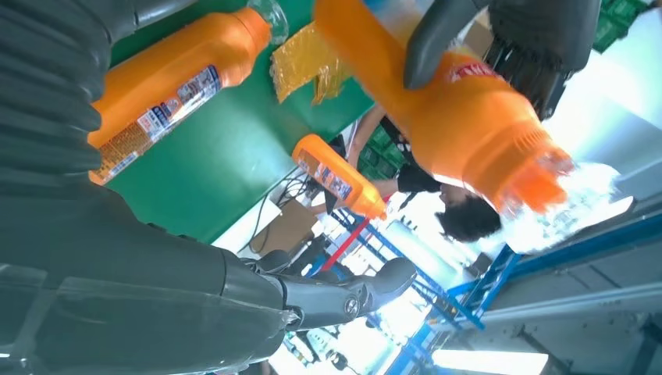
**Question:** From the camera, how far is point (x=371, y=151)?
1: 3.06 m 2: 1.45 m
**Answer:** 1

